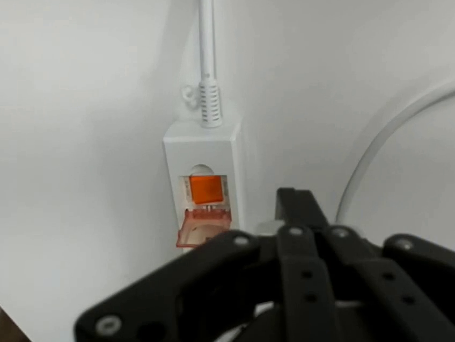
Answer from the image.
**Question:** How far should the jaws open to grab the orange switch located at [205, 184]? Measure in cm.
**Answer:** 2.1 centimetres

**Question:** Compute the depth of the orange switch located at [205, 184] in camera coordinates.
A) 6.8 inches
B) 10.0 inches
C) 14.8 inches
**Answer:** B)

